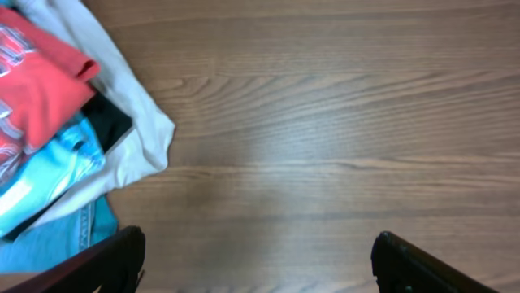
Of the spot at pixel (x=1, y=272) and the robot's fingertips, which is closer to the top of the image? The robot's fingertips are closer to the top edge than the spot at pixel (x=1, y=272).
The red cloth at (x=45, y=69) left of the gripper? yep
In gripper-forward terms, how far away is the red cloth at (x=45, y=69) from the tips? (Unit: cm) Around 16.7cm to go.
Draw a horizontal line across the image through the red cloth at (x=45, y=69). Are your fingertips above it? Nope.
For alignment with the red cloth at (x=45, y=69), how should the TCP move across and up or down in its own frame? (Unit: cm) The gripper should go 19.1cm to the left and 3.2cm up.
